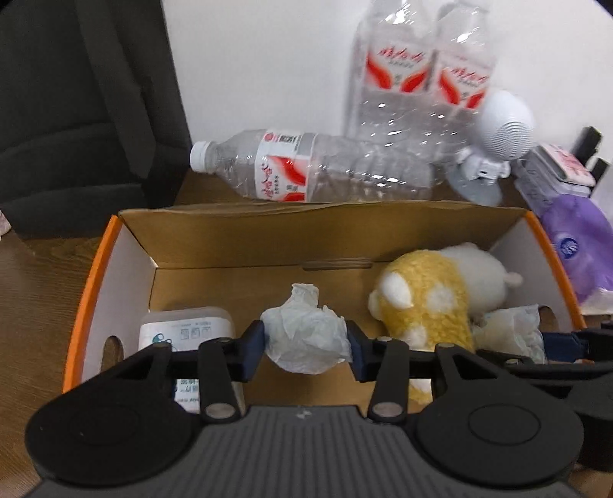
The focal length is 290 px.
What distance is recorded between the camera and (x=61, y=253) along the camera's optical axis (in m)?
0.229

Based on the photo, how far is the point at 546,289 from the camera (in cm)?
16.6

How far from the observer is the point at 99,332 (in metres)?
0.134

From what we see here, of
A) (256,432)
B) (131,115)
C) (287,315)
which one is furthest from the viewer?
(131,115)

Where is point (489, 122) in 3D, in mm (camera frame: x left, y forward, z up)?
(-184, 219, 135)

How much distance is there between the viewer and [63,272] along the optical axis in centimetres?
21.6

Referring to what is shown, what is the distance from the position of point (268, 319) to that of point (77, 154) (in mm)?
202

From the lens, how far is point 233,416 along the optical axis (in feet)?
0.186

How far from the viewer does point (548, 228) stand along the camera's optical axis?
251 mm

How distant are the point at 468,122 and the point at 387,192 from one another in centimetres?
12.5

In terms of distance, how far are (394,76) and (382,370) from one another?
222mm

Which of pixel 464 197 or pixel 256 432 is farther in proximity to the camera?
pixel 464 197

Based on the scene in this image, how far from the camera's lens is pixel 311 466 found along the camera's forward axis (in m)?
0.042

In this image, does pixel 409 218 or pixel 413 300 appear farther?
pixel 409 218

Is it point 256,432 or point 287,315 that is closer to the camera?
point 256,432

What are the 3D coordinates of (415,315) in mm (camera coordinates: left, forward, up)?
(-63, 154, -34)

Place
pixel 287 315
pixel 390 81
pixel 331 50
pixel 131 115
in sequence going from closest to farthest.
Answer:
pixel 287 315 < pixel 131 115 < pixel 390 81 < pixel 331 50

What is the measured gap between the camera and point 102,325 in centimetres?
13.9

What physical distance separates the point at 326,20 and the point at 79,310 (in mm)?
297

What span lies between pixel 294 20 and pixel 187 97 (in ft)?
0.454

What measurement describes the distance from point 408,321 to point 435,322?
1.6cm

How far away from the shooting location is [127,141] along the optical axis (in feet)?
0.559

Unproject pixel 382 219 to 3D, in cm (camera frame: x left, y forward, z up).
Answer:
(-5.3, 18.8, 2.5)
